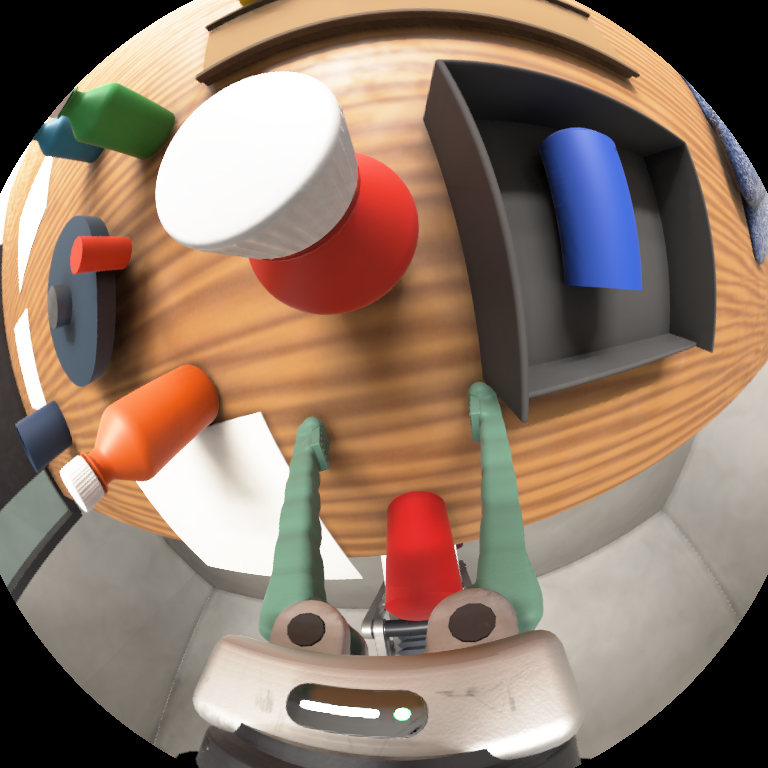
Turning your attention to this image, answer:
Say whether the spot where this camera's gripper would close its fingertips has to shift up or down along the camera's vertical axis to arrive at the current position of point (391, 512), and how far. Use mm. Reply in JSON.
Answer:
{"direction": "down", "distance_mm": 81}

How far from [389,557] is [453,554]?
0.145 ft

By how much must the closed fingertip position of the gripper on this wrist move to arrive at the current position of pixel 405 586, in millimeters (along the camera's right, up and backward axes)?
(5, -98, 51)

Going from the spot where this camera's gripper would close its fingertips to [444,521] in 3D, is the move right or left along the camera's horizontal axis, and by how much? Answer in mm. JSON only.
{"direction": "right", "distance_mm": 37}

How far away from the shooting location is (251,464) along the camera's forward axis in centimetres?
19.0

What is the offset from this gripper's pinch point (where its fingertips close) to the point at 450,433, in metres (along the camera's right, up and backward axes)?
(0.039, -0.013, -0.005)

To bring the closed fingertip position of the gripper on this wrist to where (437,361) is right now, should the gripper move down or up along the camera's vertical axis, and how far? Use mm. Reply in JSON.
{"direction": "up", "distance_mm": 36}

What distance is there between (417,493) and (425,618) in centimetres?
10.1

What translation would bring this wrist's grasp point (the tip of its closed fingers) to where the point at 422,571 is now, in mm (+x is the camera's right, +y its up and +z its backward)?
(15, -92, 45)

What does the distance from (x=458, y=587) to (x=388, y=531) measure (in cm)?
7.2

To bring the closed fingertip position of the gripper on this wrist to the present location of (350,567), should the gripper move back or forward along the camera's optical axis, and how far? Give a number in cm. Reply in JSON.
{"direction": "forward", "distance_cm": 7.0}

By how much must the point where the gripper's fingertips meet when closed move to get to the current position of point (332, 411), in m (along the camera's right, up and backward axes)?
(-0.043, 0.003, -0.001)

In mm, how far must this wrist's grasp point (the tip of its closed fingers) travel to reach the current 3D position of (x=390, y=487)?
66

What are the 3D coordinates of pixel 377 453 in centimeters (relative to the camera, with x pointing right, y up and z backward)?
(-0.5, -5.1, -18.4)

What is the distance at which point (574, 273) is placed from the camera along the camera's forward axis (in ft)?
0.346

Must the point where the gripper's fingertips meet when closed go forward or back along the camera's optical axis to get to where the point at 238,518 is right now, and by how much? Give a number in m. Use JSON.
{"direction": "forward", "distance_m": 0.048}

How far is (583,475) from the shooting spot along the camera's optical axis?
0.637 feet

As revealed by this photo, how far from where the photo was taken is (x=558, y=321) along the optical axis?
0.464ft

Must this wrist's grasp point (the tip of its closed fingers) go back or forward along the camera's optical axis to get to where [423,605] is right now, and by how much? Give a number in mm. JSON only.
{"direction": "back", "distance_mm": 60}

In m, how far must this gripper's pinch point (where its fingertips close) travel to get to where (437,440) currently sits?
0.036
